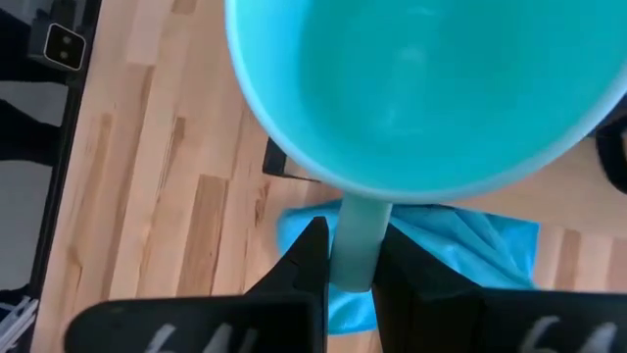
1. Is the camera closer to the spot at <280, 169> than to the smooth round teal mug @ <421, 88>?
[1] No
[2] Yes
[1]
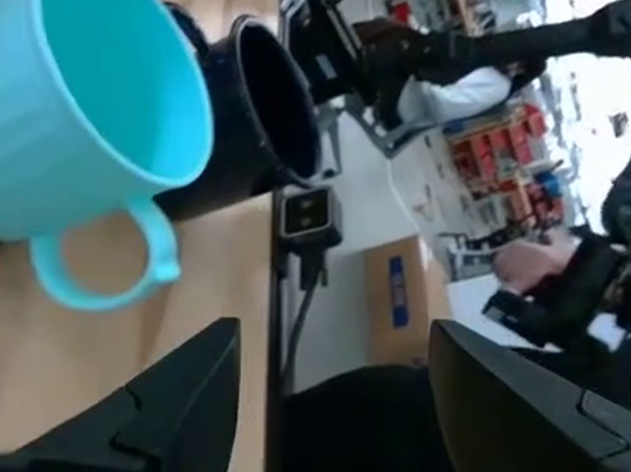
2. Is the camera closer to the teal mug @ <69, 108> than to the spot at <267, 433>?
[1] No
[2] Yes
[2]
